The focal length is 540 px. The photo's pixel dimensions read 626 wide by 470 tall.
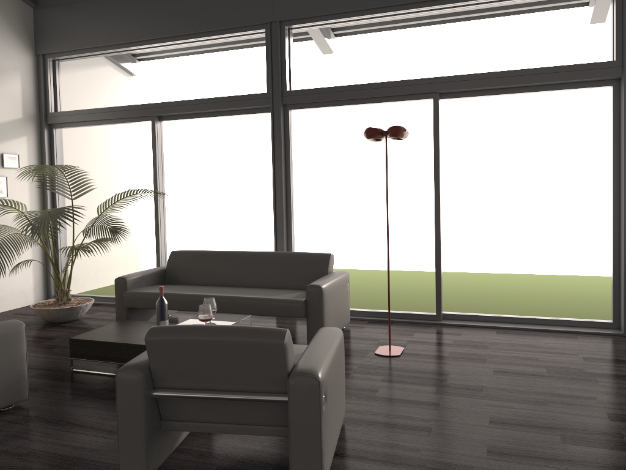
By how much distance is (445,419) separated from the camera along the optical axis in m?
3.06

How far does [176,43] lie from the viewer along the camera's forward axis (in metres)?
6.14

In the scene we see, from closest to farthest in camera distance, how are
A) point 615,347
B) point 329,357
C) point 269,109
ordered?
1. point 329,357
2. point 615,347
3. point 269,109

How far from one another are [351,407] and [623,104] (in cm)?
344

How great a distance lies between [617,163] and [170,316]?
15.1 ft

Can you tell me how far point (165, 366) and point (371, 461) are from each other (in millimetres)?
1086

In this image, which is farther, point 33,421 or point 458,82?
point 458,82

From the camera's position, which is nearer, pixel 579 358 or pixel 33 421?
pixel 33 421

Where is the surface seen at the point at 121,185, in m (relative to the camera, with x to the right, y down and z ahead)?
(-2.89, -0.44, 8.20)

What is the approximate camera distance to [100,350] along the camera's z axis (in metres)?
3.95

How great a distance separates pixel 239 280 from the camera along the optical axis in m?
5.35

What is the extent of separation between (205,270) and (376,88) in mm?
2491

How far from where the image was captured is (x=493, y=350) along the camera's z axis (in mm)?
4323

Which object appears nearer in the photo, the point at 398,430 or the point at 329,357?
the point at 329,357

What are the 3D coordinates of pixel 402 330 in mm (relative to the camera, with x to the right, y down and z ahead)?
(828, 1078, 5007)

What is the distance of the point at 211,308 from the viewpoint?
3902 mm

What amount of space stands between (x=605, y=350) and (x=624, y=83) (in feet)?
7.29

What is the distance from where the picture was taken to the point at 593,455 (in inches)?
103

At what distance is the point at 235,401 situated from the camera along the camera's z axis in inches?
95.9

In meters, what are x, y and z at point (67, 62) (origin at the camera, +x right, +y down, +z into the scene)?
(-3.26, -2.01, 7.20)

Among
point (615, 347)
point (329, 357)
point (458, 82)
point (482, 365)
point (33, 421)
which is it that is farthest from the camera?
point (458, 82)

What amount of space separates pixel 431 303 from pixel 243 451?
3849 mm

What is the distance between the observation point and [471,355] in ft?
13.9
